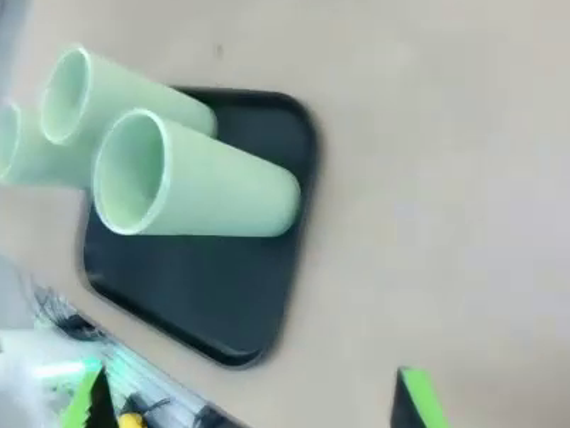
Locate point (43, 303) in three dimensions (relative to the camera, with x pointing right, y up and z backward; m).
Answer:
(-0.475, -0.175, -0.925)

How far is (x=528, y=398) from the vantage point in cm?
31.5

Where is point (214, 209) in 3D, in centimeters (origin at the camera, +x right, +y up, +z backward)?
(-5.0, 0.4, -36.6)

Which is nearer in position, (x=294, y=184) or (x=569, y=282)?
(x=569, y=282)

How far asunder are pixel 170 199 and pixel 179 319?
240 millimetres

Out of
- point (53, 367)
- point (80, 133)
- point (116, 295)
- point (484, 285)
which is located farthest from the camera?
point (53, 367)

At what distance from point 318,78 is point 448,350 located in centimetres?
25.9

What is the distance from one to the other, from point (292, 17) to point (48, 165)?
0.958ft

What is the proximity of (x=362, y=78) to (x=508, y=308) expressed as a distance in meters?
0.22

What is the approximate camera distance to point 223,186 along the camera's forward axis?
0.36 meters

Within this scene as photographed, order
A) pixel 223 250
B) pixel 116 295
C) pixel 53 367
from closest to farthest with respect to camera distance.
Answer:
1. pixel 223 250
2. pixel 116 295
3. pixel 53 367

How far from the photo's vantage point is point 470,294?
13.89 inches

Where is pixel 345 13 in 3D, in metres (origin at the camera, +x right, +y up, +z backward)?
(0.057, 0.183, -0.445)

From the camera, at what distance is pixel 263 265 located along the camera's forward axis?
0.47 m

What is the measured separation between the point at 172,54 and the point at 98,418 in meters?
0.53

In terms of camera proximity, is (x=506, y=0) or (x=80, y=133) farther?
(x=80, y=133)

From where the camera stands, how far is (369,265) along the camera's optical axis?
1.329ft

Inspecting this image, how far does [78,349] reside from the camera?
0.86m

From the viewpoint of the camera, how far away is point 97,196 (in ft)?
1.20

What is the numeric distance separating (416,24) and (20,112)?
0.40 metres

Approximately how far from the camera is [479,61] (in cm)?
36.6

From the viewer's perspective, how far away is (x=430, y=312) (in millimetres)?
370

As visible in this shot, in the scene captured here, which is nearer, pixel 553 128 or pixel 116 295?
pixel 553 128
